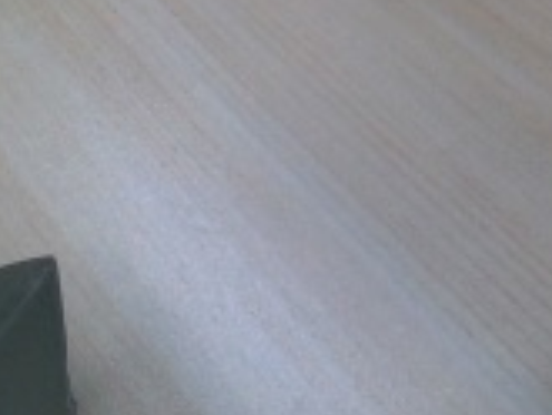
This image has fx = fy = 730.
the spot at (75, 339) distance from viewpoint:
0.105 m
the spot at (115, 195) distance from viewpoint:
0.118 m
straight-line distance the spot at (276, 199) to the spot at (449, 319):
0.033 m
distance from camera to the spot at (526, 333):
0.102 m
